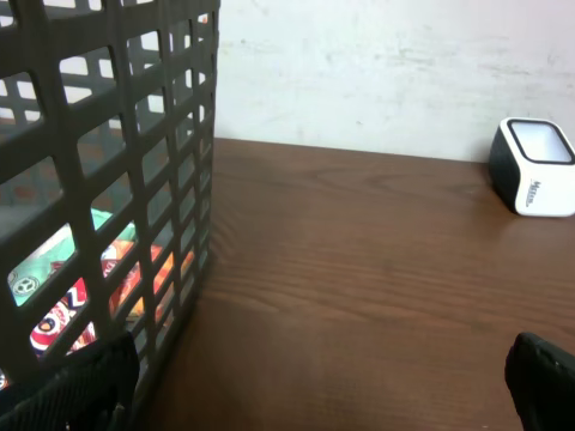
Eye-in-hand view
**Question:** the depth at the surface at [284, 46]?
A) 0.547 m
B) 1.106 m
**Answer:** A

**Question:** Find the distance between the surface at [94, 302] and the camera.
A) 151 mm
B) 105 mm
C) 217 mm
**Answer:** A

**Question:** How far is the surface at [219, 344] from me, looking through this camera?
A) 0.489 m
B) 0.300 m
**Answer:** B

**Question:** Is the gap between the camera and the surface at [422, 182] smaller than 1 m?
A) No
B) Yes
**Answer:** B

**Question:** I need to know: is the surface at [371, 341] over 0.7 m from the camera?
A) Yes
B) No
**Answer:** B

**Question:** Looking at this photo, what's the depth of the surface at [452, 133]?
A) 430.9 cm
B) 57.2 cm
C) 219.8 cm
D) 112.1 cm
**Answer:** B

